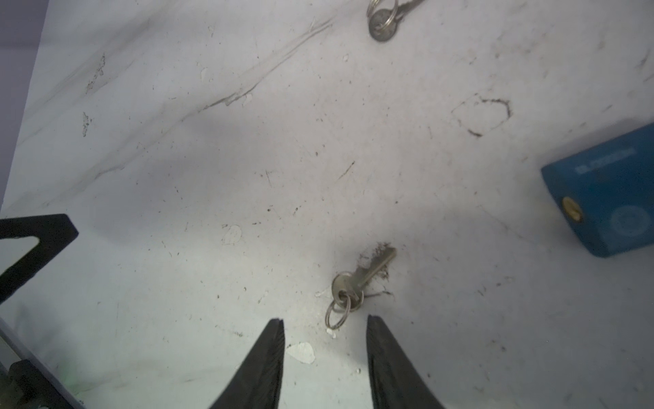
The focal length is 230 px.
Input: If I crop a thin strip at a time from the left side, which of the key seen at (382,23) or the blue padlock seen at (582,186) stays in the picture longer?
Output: The blue padlock
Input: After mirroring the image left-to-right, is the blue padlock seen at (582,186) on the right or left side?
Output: Left
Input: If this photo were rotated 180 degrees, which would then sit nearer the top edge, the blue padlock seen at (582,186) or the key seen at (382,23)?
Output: The blue padlock
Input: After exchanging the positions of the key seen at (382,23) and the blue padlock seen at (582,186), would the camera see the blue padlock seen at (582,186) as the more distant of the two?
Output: Yes
